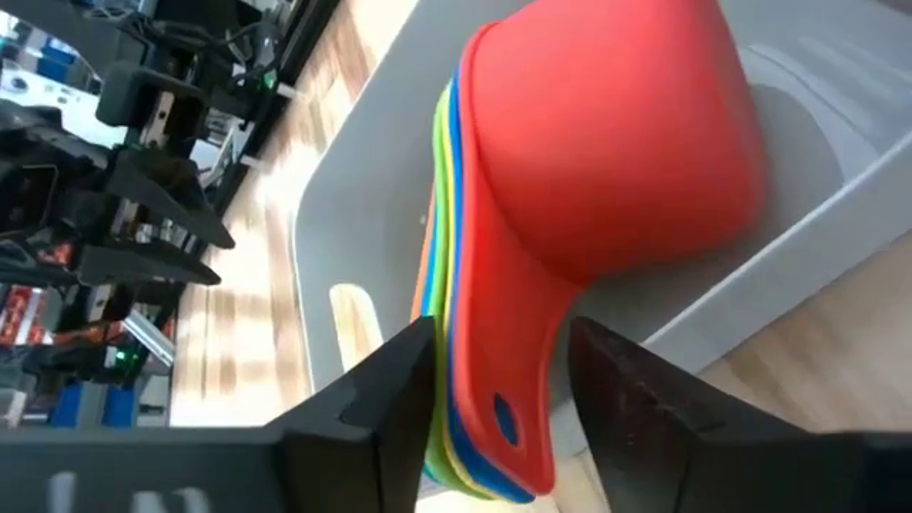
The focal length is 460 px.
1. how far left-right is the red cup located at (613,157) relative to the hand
right by 2.2 cm
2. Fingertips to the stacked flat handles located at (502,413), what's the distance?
1.9 cm
